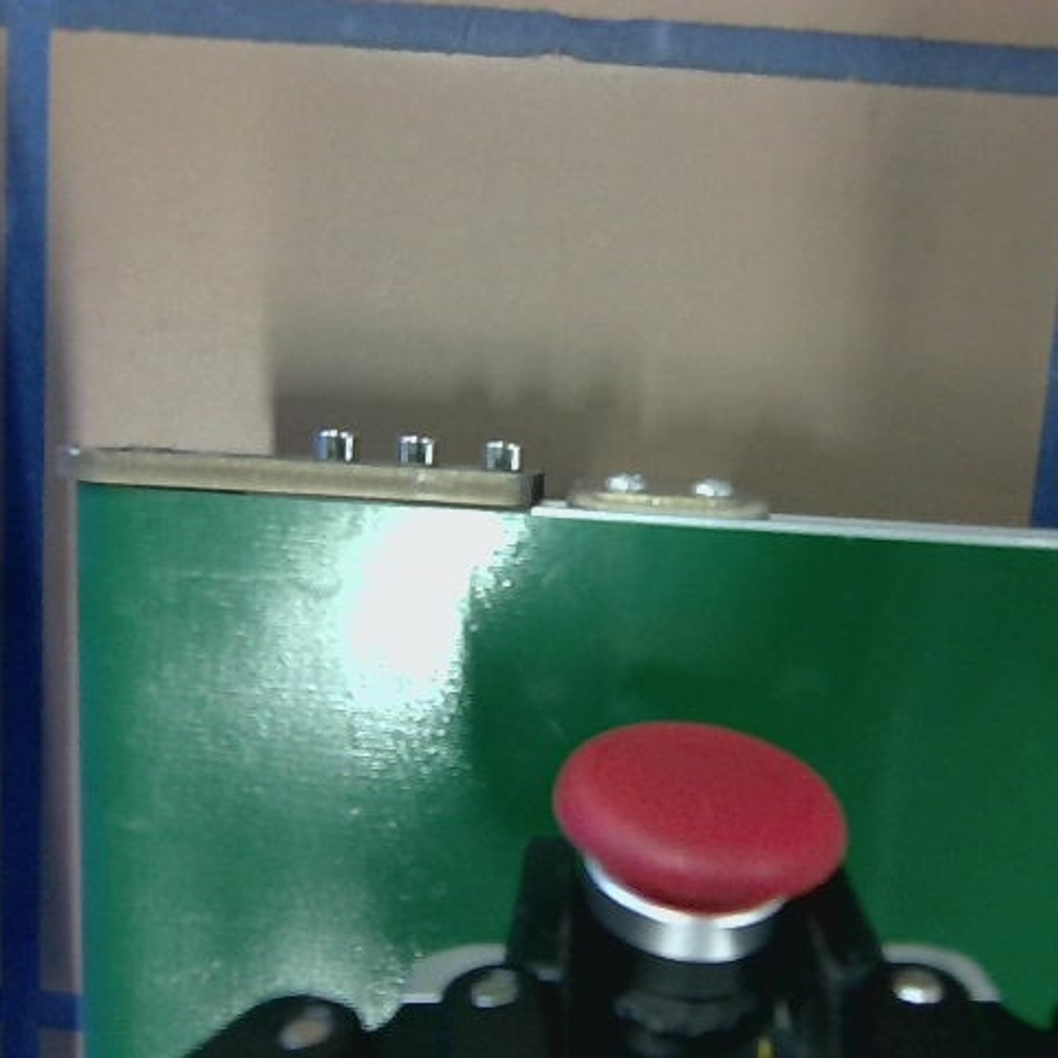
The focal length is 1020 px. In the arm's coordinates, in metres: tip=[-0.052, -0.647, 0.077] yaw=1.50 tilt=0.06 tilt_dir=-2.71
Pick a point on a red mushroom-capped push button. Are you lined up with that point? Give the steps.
Red mushroom-capped push button: at (699, 816)
Where the gripper would land: (679, 751)
Offset right in the image ≈ 0.000 m
Offset up in the image ≈ 0.025 m (measured in the arm's xy plane; from this camera angle, the point appears below the landing spot)
Image right, in the arm's axes = (cos(yaw), sin(yaw)) = (cos(1.50), sin(1.50)) = (0.071, 0.997)
Image up, in the arm's axes = (-sin(yaw), cos(yaw)) = (-0.997, 0.071)
Move = offset right · image right + offset up · image up = 0.000 · (0.071, 0.997) + 0.025 · (-0.997, 0.071) = (-0.025, 0.002) m
Target = tip + move = (-0.052, -0.647) + (-0.025, 0.002) = (-0.077, -0.645) m
Distance to move = √((-0.025)² + 0.002²) = 0.025 m
Lined up (within 0.02 m)? 0.025 ≥ 0.02, so no
